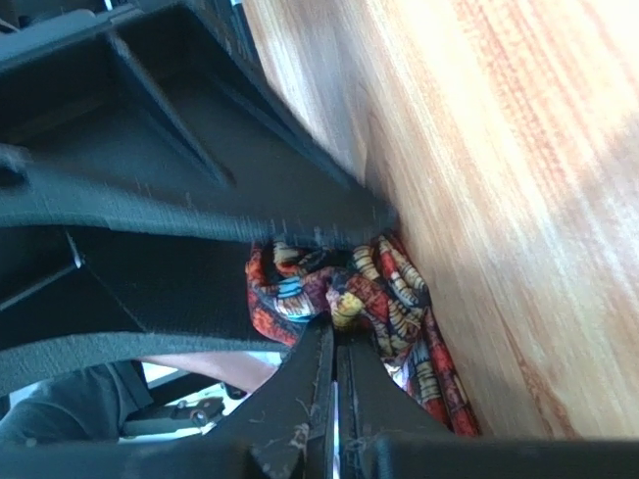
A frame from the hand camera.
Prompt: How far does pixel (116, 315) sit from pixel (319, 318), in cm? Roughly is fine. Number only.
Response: 7

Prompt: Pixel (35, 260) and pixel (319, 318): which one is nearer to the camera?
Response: pixel (319, 318)

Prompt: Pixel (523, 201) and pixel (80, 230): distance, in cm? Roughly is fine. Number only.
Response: 15

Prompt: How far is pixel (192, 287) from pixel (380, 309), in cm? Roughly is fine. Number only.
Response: 7

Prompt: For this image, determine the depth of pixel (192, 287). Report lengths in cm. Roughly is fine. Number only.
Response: 18

